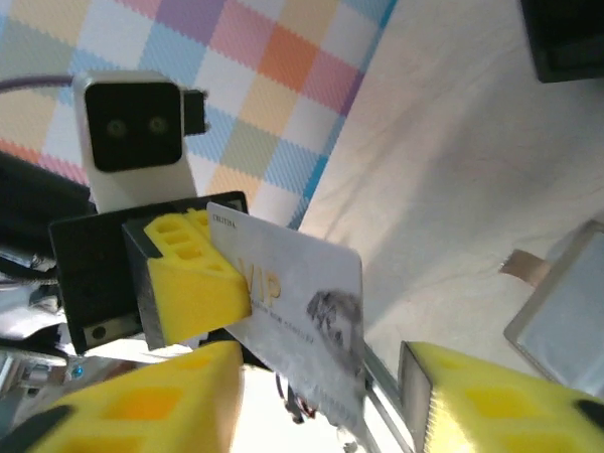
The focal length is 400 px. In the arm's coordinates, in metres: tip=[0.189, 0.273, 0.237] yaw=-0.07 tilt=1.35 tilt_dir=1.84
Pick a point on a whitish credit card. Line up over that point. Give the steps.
Whitish credit card: at (301, 296)
Going straight down, the gripper lands at: (351, 368)
Gap right in the image: about -0.009 m
Gap up in the image: about 0.021 m
Image right, in the arm's axes = (cos(yaw), sin(yaw)) = (cos(-0.07), sin(-0.07)) = (0.998, -0.070)
Image up, in the arm's axes = (-sin(yaw), cos(yaw)) = (0.070, 0.998)
Move = gap right * image right + gap up * image up = -0.009 * (0.998, -0.070) + 0.021 * (0.070, 0.998) = (-0.008, 0.022) m
Goal = tip + move = (0.189, 0.273) + (-0.008, 0.022) = (0.181, 0.295) m
Length of the move = sqrt((-0.008)^2 + 0.022^2) = 0.023 m
Lined up to begin with (within 0.02 m)? 0.023 >= 0.02, so no
